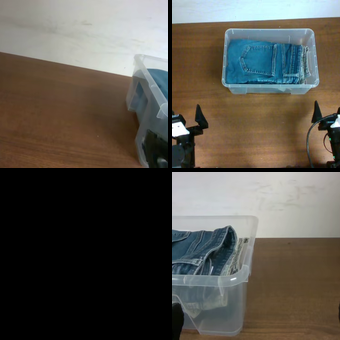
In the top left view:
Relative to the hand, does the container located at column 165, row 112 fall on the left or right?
right
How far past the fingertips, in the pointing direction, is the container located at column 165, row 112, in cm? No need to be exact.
10
